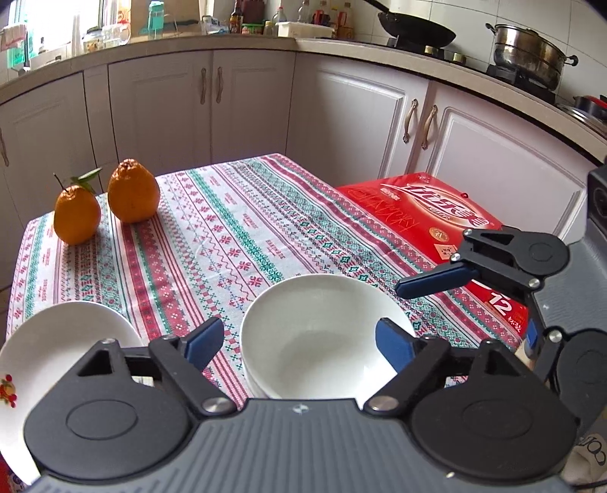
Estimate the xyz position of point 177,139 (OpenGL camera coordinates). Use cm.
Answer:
(-46.5, 43.5, -93.3)

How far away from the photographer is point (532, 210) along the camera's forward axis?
54.2cm

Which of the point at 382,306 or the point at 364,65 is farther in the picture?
the point at 364,65

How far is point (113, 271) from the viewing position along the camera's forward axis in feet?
0.966

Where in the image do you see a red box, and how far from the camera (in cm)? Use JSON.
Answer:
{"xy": [436, 228], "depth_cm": 47.8}

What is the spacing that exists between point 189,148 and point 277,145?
42.2 cm

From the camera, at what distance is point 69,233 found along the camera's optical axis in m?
0.290

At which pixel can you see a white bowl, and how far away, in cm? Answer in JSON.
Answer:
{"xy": [323, 334], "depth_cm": 20.7}

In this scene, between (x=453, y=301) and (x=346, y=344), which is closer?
(x=346, y=344)

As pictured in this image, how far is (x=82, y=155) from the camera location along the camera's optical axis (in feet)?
2.346

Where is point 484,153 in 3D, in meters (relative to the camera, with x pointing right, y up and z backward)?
(0.493, 0.274, -0.607)

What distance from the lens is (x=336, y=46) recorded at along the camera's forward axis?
773mm

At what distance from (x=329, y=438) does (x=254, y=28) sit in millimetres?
1544

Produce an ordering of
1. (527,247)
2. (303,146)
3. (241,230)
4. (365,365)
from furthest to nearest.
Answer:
(303,146)
(241,230)
(365,365)
(527,247)

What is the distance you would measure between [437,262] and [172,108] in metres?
0.969

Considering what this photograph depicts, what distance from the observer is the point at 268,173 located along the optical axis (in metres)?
0.534

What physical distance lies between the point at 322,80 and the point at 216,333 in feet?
3.566

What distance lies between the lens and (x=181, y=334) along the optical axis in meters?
0.252

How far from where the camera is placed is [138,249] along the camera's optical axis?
328 millimetres
